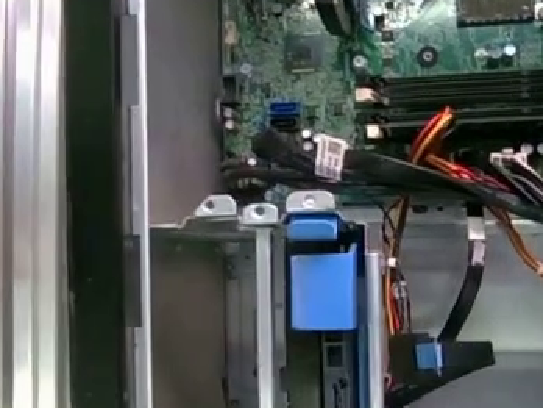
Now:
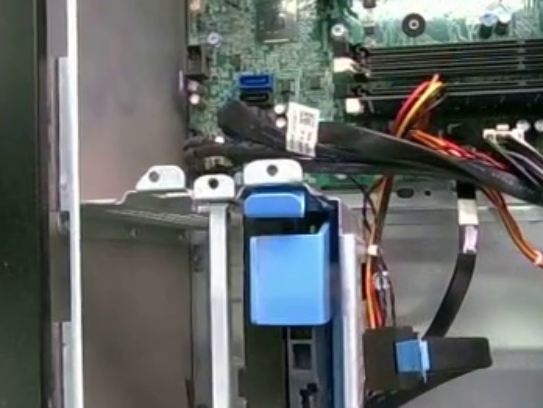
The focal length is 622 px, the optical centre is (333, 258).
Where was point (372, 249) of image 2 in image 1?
[391, 261]
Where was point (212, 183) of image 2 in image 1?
[259, 210]
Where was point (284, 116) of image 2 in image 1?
[311, 141]
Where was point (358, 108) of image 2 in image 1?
[377, 134]
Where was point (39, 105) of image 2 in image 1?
[116, 146]
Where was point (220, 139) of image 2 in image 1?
[253, 161]
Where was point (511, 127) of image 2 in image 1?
[515, 150]
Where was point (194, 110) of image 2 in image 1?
[228, 133]
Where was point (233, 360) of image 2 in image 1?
[276, 360]
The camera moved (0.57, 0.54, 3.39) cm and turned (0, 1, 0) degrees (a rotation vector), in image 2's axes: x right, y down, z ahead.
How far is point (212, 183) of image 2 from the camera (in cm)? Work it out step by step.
Match in image 1: (259, 210)
Lens distortion: small
Without the rotation = (259, 210) rotated by (0, -1, 0) degrees = (248, 210)
Shift in x = 248 - 212 = 36 px
Pixels from centre = 248 - 333 = -85 px
Depth = (focal length × move right - pixels from centre × move ahead) / shift = (622 × 0.57 - (-85) × 3.39) / 36 = (354.54 - (-288.15)) / 36 = 642.69 / 36 = 17.9 cm
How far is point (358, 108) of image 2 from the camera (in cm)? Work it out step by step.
Match in image 1: (377, 134)
Lens distortion: small
Without the rotation = (377, 134) rotated by (0, -1, 0) degrees = (366, 134)
Shift in y = 134 - 108 = 26 px
Pixels from centre = 134 - 258 = -124 px
Depth = (focal length × move down - pixels from centre × move ahead) / shift = (622 × 0.54 - (-124) × 3.39) / 26 = (335.88 - (-420.36)) / 26 = 756.24 / 26 = 29.1 cm
